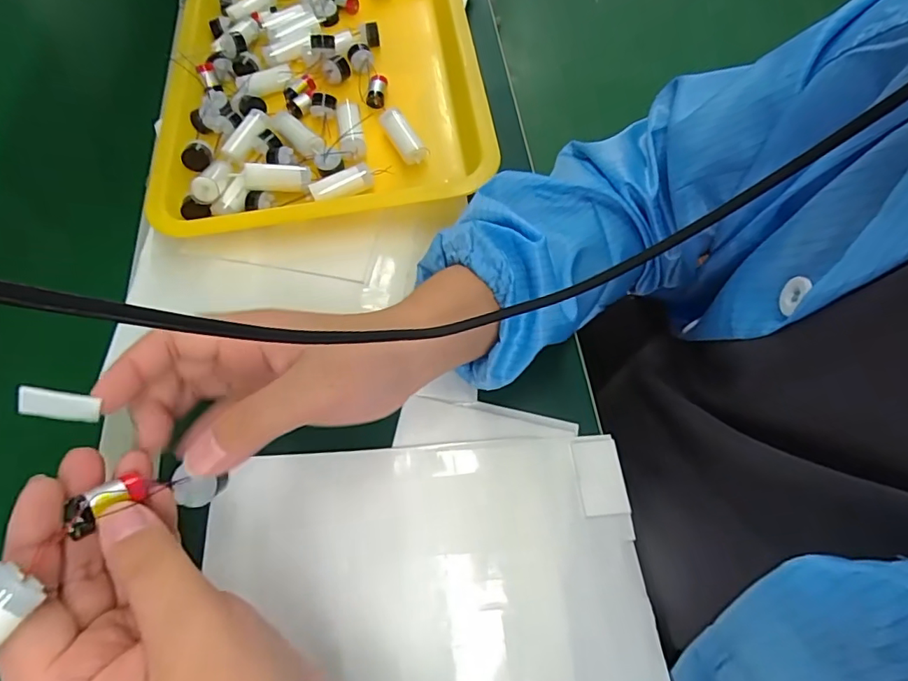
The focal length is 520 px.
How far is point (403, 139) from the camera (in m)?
0.402
